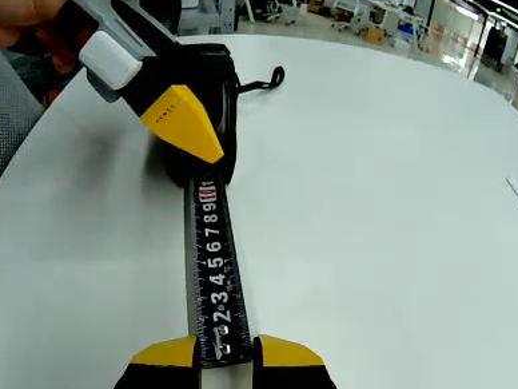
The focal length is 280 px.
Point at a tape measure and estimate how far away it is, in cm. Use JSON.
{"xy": [216, 314], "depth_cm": 11.5}
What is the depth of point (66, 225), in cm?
16.8
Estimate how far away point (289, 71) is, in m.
0.36
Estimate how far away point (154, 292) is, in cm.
14.0
